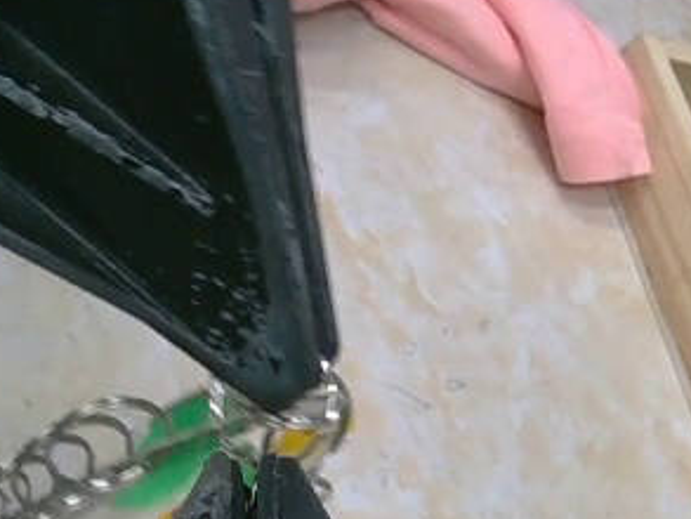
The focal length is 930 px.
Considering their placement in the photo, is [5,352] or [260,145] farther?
[5,352]

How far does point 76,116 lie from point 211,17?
0.094ft

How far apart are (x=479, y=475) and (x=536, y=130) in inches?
8.25

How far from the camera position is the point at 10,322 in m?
0.292

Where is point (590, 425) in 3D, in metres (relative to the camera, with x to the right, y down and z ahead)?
(0.110, 0.075, 0.418)

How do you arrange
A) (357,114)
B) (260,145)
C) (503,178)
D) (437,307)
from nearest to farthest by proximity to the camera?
(260,145) → (437,307) → (357,114) → (503,178)

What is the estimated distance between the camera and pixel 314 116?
415 millimetres

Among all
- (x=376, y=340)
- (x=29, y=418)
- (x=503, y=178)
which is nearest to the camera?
(x=29, y=418)

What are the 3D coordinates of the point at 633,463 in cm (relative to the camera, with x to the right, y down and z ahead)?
(13.1, 9.3, 42.2)

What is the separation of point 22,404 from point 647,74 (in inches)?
14.24

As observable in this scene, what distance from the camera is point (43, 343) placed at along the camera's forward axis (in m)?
0.295

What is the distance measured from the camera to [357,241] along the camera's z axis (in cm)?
39.3

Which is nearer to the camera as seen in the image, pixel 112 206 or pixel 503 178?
pixel 112 206

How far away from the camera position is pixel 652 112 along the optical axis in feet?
1.610

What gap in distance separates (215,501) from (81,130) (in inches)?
2.23

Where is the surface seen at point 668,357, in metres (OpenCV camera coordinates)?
(0.162, 0.050, 0.473)

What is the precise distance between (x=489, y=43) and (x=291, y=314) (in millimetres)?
358

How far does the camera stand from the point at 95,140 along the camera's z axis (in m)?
0.133

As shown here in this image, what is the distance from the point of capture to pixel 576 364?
17.04 inches

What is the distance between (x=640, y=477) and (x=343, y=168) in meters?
0.193

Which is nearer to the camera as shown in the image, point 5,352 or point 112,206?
point 112,206

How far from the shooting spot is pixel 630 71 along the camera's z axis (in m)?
0.501

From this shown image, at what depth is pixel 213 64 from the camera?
12.5cm
